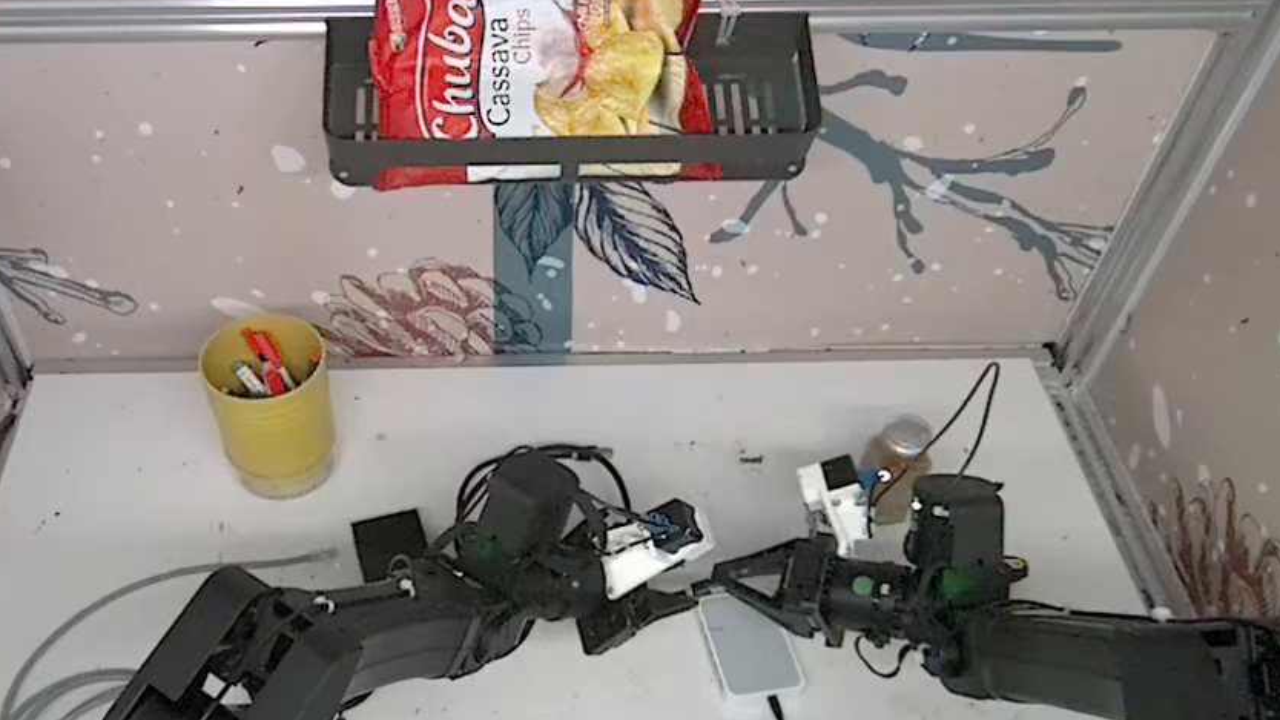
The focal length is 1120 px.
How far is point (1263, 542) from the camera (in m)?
0.975
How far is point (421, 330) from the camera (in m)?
1.251
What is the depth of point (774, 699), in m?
0.958
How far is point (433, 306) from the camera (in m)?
1.225
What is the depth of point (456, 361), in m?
1.269
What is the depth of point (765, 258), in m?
1.194
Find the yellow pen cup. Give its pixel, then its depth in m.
(272, 399), 1.003 m
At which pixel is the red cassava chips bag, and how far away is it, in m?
(458, 48), 0.888 m
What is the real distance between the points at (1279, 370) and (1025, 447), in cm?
25.0
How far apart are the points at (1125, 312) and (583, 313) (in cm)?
57.4
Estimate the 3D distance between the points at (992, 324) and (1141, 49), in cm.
33.3
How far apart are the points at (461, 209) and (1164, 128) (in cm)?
67.5
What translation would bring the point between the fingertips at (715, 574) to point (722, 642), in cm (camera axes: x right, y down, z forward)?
1.5, 6.4, 4.6
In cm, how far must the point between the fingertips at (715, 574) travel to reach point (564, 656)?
15.2
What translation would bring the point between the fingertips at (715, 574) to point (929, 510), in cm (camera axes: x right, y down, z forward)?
12.7, -6.0, -13.0
